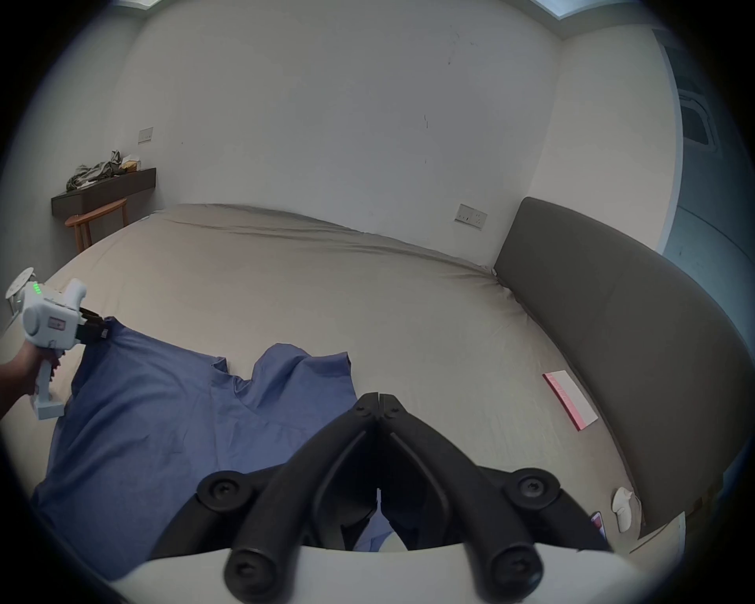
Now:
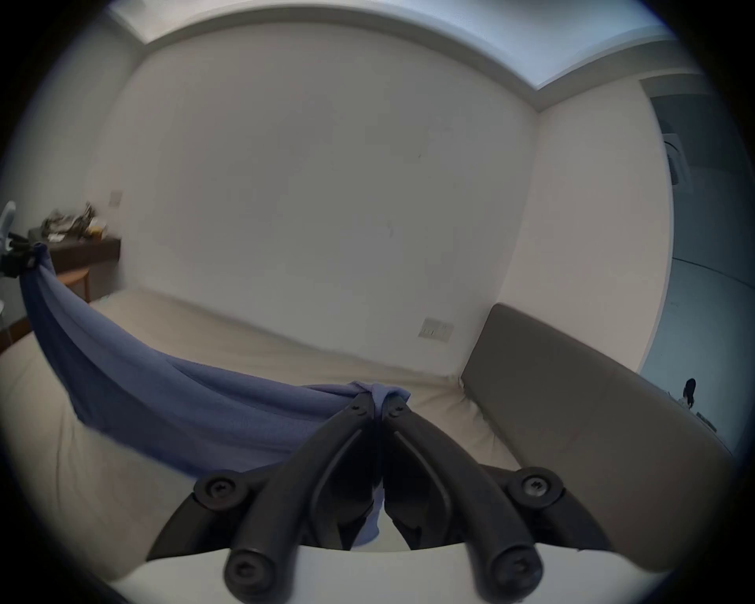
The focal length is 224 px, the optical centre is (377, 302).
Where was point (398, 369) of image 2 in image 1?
[436, 253]
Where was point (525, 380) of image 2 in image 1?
[554, 259]
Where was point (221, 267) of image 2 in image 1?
[266, 165]
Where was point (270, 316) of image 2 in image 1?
[315, 204]
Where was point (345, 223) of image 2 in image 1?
[383, 117]
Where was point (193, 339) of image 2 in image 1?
[244, 224]
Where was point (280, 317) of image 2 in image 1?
[325, 204]
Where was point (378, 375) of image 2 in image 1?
[418, 253]
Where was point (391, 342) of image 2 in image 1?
[428, 226]
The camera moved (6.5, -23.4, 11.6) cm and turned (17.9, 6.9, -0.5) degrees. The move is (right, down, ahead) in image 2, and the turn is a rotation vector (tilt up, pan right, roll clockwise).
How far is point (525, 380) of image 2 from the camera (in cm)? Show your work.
Same point in image 1: (554, 259)
Lens distortion: too large to triangulate
Depth by eye ≈ 74.1 cm
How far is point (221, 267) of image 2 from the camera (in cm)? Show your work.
Same point in image 1: (266, 165)
Lens distortion: too large to triangulate
Depth by eye ≈ 89.2 cm
